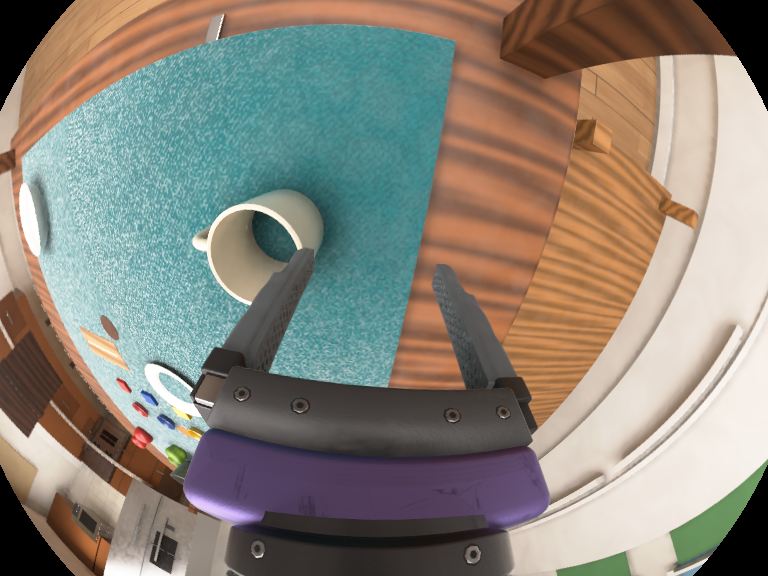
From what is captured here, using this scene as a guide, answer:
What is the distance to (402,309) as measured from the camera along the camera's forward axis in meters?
0.30

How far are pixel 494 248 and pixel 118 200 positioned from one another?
0.52m

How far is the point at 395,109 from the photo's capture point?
19.4 centimetres

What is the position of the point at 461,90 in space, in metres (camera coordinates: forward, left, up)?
(0.189, -0.076, 0.194)

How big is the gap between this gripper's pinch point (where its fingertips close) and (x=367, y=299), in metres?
0.13

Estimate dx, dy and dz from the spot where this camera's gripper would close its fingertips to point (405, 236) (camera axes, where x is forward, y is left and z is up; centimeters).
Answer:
(9.1, -2.8, 3.9)

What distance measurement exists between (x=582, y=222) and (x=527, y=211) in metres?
0.43

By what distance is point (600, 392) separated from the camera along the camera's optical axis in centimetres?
114.0

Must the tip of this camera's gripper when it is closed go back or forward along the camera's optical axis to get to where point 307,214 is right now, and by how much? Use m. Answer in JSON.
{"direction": "forward", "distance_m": 0.042}

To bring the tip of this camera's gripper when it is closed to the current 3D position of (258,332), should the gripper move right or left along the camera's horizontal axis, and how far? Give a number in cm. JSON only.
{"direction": "left", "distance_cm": 4.1}

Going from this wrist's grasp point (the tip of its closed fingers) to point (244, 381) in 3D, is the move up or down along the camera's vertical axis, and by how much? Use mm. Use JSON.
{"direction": "down", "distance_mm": 38}

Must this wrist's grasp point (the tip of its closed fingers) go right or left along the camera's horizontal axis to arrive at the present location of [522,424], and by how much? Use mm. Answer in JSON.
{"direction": "right", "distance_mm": 43}

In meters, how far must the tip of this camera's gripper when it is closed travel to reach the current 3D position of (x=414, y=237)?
0.11

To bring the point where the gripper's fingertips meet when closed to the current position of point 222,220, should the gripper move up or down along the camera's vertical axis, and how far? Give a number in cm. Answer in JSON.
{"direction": "up", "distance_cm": 3.9}

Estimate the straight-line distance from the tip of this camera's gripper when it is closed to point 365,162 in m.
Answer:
0.12

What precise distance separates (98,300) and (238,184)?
1.557 feet

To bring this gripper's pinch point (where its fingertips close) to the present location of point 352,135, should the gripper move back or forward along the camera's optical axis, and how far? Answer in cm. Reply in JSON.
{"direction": "forward", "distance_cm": 3.8}

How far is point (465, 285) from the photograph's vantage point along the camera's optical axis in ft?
0.99

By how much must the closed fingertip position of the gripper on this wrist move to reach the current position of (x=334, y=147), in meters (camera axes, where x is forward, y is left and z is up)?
(0.044, 0.040, 0.118)

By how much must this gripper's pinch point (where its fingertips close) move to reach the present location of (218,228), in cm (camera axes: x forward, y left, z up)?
(0.5, 12.8, 3.4)
